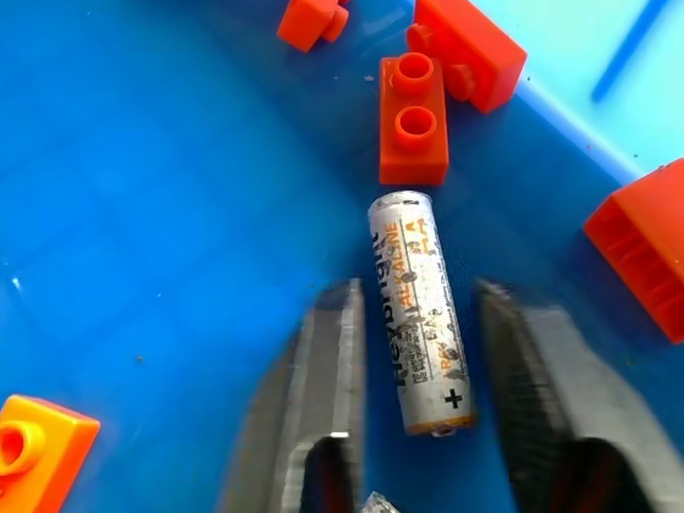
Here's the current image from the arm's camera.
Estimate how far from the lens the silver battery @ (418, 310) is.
9.5 centimeters
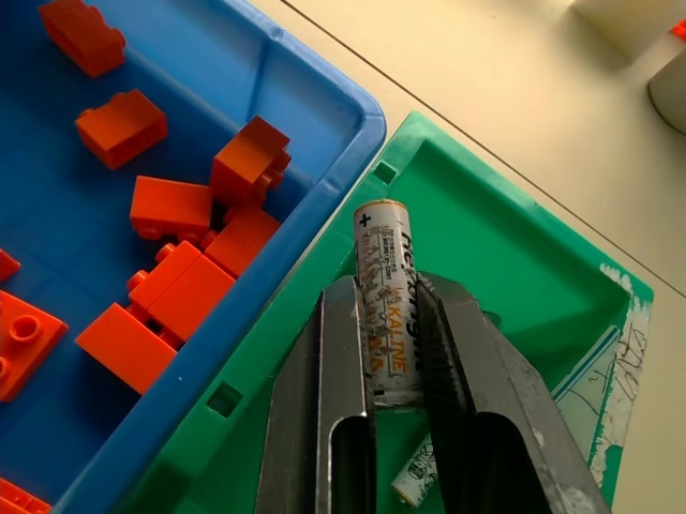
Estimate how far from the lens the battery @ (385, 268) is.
9.3 centimeters
